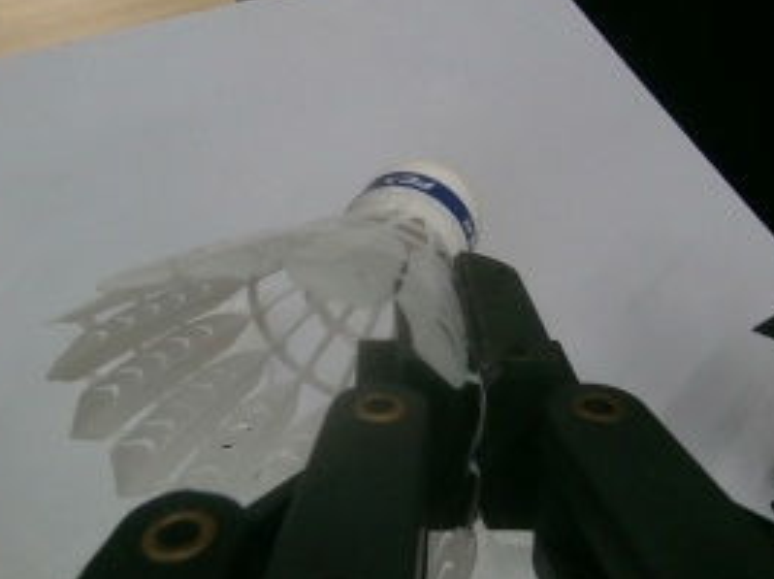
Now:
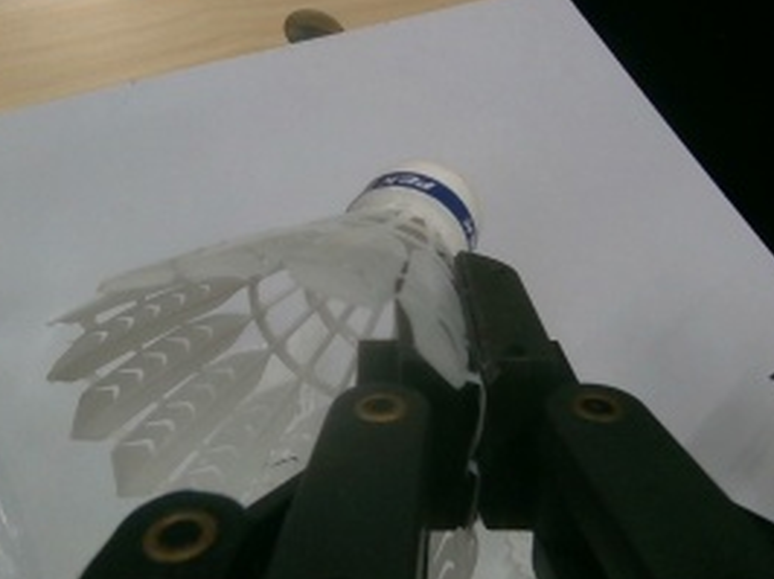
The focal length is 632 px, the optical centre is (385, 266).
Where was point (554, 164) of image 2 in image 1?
[522, 122]
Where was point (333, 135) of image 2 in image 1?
[286, 96]
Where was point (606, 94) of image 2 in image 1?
[575, 50]
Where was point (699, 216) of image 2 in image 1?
[675, 172]
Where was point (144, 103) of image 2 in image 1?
[78, 66]
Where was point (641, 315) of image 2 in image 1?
[617, 274]
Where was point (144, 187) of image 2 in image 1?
[80, 154]
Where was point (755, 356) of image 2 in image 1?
[736, 311]
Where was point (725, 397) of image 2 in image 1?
[707, 355]
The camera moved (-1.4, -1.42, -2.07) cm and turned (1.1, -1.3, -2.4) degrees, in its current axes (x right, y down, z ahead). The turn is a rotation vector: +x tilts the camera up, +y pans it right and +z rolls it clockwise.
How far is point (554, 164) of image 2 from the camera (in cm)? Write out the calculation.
In image 1: (522, 122)
Lens distortion: small
With the camera's turn undone = (522, 122) rotated by (-1.1, 1.3, 2.4) degrees = (542, 140)
Disparity in y = 140 − 164 = -24 px
Pixels from centre = 140 − 266 = -126 px
Depth = (focal length × move down − pixels from centre × move ahead) / disparity = (632 × (-1.42) − (-126) × (-2.07)) / (-24) = (-897.44 − 260.82) / (-24) = -1158.26 / (-24) = 48.3 cm
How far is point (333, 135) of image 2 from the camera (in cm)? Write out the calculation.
In image 1: (286, 96)
Lens distortion: small
With the camera's turn undone = (286, 96) rotated by (-1.1, 1.3, 2.4) degrees = (308, 106)
Disparity in y = 106 − 135 = -29 px
Pixels from centre = 106 − 266 = -160 px
Depth = (focal length × move down − pixels from centre × move ahead) / disparity = (632 × (-1.42) − (-160) × (-2.07)) / (-29) = (-897.44 − 331.2) / (-29) = -1228.64 / (-29) = 42.4 cm
